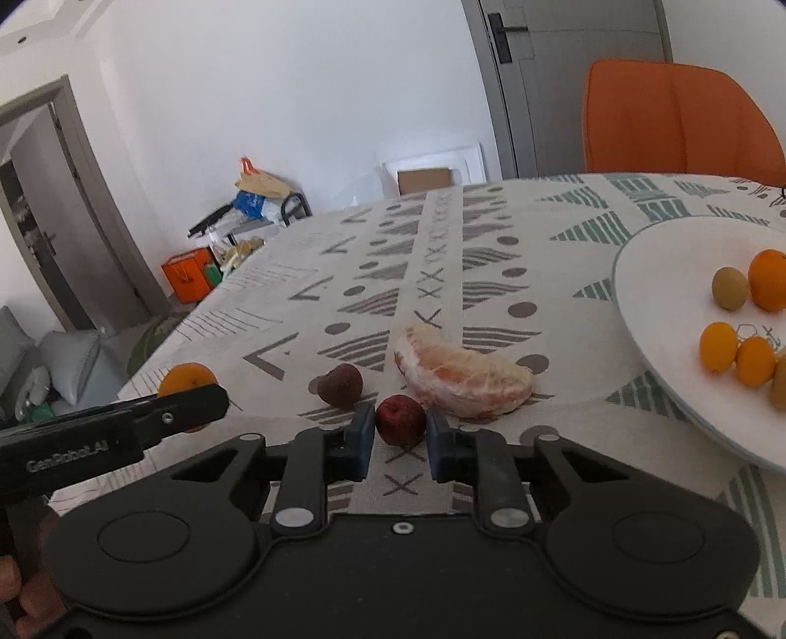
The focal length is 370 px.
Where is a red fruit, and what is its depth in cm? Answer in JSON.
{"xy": [399, 416], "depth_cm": 13.9}
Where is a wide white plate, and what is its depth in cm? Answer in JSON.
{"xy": [664, 271], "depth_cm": 18.0}
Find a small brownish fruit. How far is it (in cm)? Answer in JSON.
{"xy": [339, 389], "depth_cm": 19.5}
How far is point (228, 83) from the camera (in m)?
1.43
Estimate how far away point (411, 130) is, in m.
1.49
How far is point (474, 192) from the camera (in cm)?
41.2
